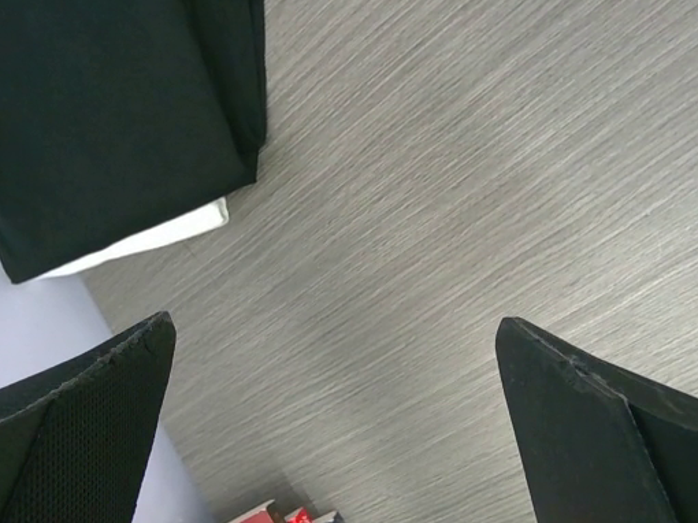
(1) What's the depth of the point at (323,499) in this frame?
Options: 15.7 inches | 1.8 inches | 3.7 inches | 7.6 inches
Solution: 15.7 inches
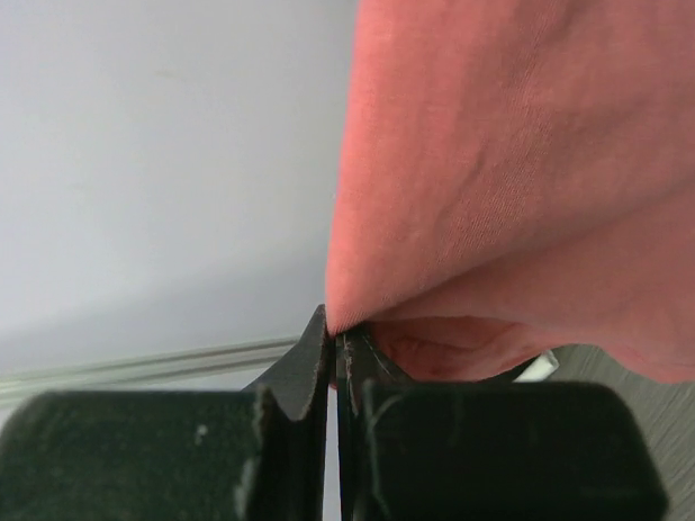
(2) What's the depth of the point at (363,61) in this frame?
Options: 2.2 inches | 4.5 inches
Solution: 4.5 inches
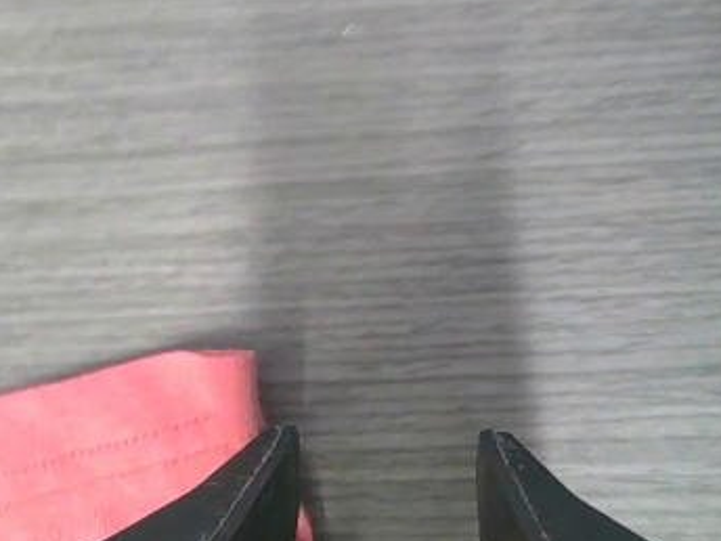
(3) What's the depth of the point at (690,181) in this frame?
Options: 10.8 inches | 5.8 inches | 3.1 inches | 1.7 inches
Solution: 5.8 inches
